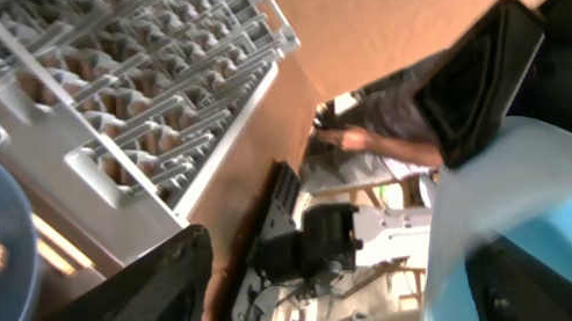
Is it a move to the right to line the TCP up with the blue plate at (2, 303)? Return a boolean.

false

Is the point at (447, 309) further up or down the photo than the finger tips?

down

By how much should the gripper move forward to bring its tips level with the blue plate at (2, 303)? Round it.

roughly 10 cm

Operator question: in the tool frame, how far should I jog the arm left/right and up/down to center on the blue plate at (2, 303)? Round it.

left by 23 cm and down by 15 cm

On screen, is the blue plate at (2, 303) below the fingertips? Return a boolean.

true

